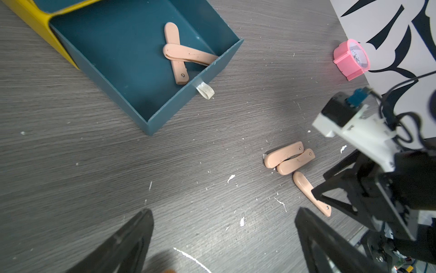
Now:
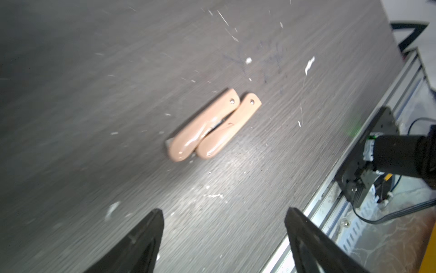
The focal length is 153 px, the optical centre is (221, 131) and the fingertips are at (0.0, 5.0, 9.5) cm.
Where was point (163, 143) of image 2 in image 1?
[261, 154]
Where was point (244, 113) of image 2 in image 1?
[305, 158]
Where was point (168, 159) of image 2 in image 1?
[262, 164]
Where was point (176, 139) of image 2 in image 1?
[270, 155]
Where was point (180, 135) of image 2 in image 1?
[272, 154]
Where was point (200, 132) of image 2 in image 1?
[281, 157]
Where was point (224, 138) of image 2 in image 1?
[293, 167]
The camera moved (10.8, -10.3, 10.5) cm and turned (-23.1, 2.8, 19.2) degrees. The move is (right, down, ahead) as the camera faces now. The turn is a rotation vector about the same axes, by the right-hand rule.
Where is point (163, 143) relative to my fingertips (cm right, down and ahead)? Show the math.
In image 1: (261, 154)
Lens distortion: small
Corrected for the turn = (261, 154) rotated by (23.1, -2.8, -19.2) degrees = (249, 79)
Parallax in x = 249 - 163 = 86 px
Pixels from centre = 249 - 221 = 28 px
Depth = (focal length × move right - pixels from centre × move ahead) / parallax = (153 × 10.8 - 28 × 10.5) / 86 = (1652.4 - 294) / 86 = 1358.4 / 86 = 15.8 cm
Right of the camera = (x - centre x) × depth / focal length = (163 - 221) × 15.8 / 153 = -6.0 cm
Down from the camera = (y - centre y) × depth / focal length = (143 - 131) × 15.8 / 153 = 1.2 cm
Offset = (right, down, depth) - fingertips = (-6.0, 1.2, 15.8) - (0.0, 5.0, 9.5) = (-6.0, -3.8, 6.3) cm
Would closing now pinch that exact spot? no
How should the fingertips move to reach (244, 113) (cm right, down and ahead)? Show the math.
In image 1: (305, 158)
Lens distortion: small
Corrected for the turn = (305, 158) rotated by (23.1, -2.8, -19.2) degrees = (293, 68)
Parallax in x = 293 - 244 = 49 px
Pixels from centre = 293 - 221 = 72 px
Depth = (focal length × move right - pixels from centre × move ahead) / parallax = (153 × 10.8 - 72 × 10.5) / 49 = (1652.4 - 756) / 49 = 896.4 / 49 = 18.3 cm
Right of the camera = (x - centre x) × depth / focal length = (244 - 221) × 18.3 / 153 = 2.8 cm
Down from the camera = (y - centre y) × depth / focal length = (113 - 131) × 18.3 / 153 = -2.2 cm
Offset = (right, down, depth) - fingertips = (2.8, -2.2, 18.3) - (0.0, 5.0, 9.5) = (2.8, -7.2, 8.8) cm
Would closing now pinch that exact spot? no
